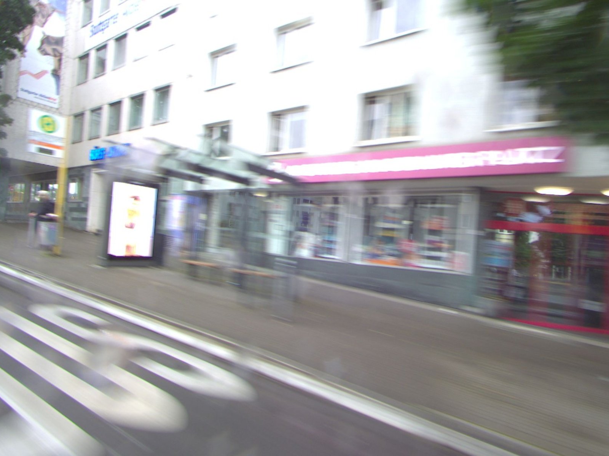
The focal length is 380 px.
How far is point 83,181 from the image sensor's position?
21.2 m

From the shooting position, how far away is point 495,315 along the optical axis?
8119 mm

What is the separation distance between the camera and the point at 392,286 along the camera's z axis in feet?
32.6

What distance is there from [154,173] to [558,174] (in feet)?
30.4

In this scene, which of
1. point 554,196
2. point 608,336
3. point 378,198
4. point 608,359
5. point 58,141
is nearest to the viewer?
point 608,359

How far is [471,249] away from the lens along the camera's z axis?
881cm

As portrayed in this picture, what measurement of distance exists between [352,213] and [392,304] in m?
3.32

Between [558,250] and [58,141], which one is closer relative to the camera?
[58,141]

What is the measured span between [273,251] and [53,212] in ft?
20.7

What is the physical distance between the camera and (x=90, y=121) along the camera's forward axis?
20.2m

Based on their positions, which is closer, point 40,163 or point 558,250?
point 558,250

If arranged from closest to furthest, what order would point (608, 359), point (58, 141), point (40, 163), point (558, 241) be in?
point (608, 359) < point (58, 141) < point (558, 241) < point (40, 163)

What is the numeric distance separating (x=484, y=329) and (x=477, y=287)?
2.04 meters

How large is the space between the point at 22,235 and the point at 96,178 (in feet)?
20.0

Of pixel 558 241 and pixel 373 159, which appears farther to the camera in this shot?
pixel 558 241

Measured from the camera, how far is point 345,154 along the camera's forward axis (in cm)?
1019

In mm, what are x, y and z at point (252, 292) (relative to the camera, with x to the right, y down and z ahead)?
(-1058, 1280, 7728)

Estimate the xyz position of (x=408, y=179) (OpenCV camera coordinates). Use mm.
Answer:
(2568, -1149, 9185)

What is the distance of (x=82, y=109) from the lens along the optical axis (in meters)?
20.9

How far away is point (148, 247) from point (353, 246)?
215 inches

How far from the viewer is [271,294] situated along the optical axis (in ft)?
24.5

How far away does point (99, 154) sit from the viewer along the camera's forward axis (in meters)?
19.0

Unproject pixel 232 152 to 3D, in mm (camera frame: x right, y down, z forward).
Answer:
(-2457, -2520, 13179)
